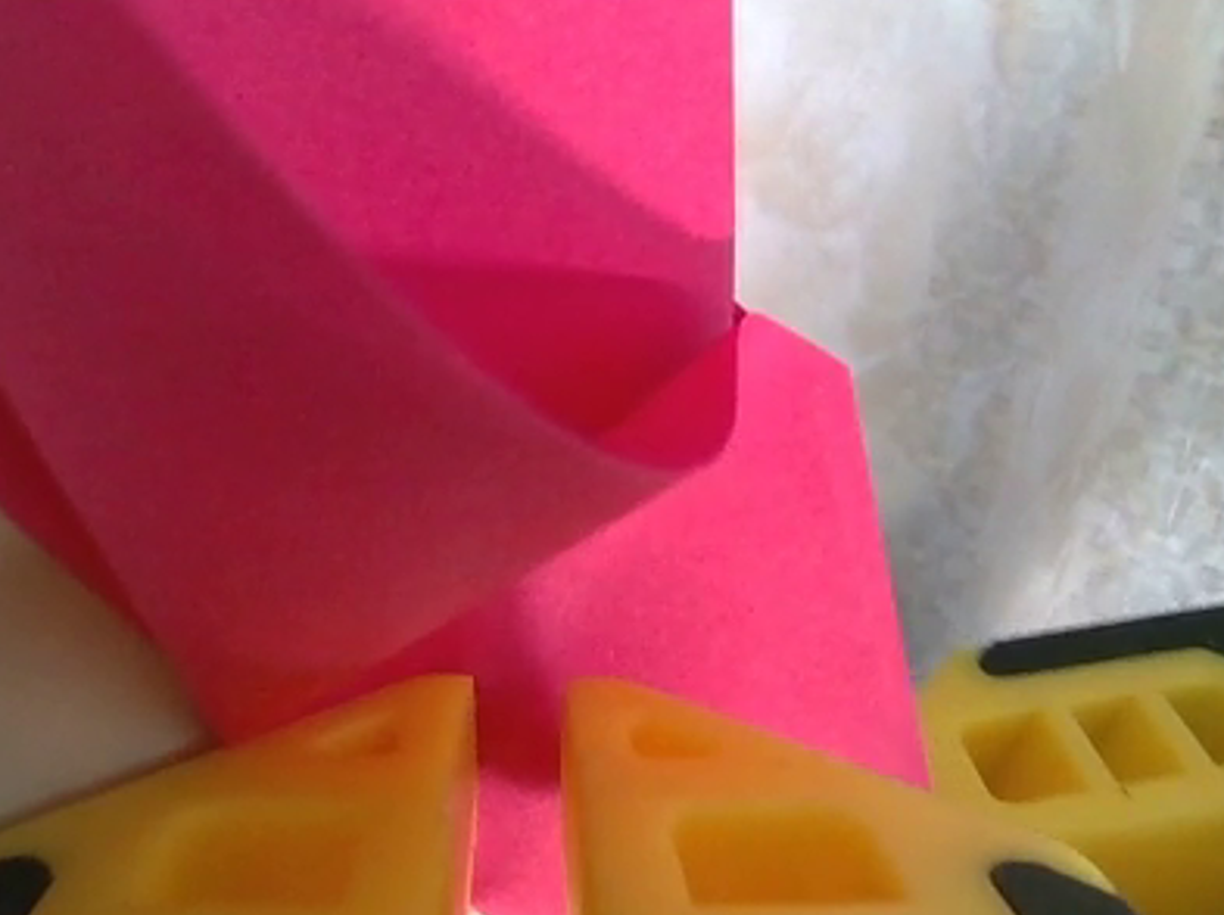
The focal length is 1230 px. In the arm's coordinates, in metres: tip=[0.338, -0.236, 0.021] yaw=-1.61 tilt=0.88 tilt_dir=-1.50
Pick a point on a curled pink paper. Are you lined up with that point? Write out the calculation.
Curled pink paper: pixel (313, 91)
Spot straight below the gripper: (519, 734)
Offset right in the image: about -0.016 m
Offset up in the image: about 0.052 m
Image right, in the arm's axes = (cos(yaw), sin(yaw)) = (cos(-1.61), sin(-1.61)) = (-0.039, -0.999)
Image up, in the arm's axes = (-sin(yaw), cos(yaw)) = (0.999, -0.039)
Move = offset right * image right + offset up * image up = -0.016 * (-0.039, -0.999) + 0.052 * (0.999, -0.039) = (0.053, 0.014) m
Target = tip + move = (0.338, -0.236) + (0.053, 0.014) = (0.391, -0.222) m
Distance to move = sqrt(0.053^2 + 0.014^2) = 0.055 m
Lined up (within 0.02 m)? 0.055 >= 0.02, so no
